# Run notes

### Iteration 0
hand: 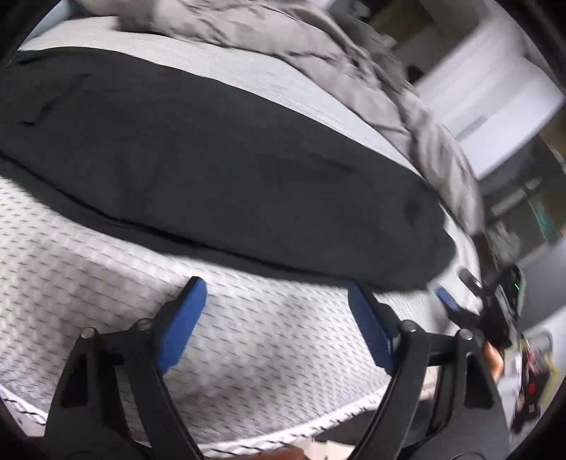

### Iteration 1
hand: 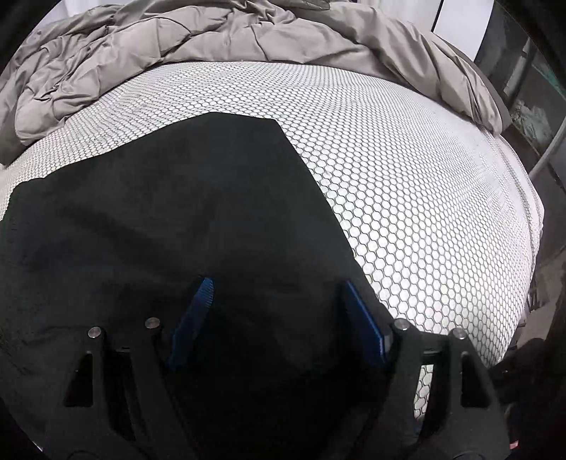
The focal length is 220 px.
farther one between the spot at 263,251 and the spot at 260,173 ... the spot at 260,173
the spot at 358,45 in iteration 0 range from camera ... 22.0 inches
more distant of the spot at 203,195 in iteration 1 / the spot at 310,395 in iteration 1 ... the spot at 203,195 in iteration 1
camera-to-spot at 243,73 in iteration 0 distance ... 14.7 inches
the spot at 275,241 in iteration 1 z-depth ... 5.7 inches
